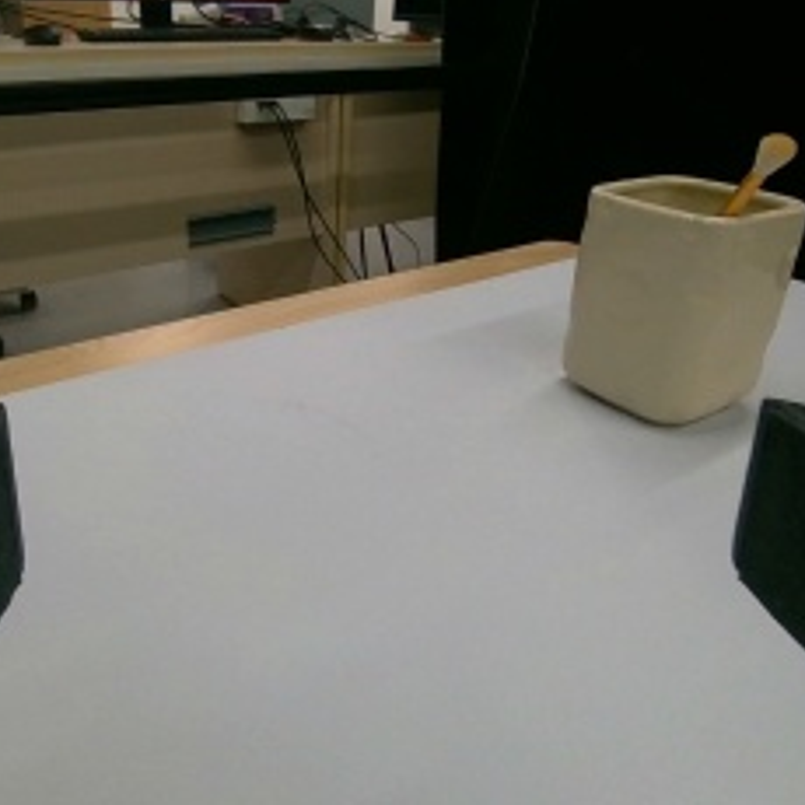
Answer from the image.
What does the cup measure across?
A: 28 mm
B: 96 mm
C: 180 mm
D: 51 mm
B
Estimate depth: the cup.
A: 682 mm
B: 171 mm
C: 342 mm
C
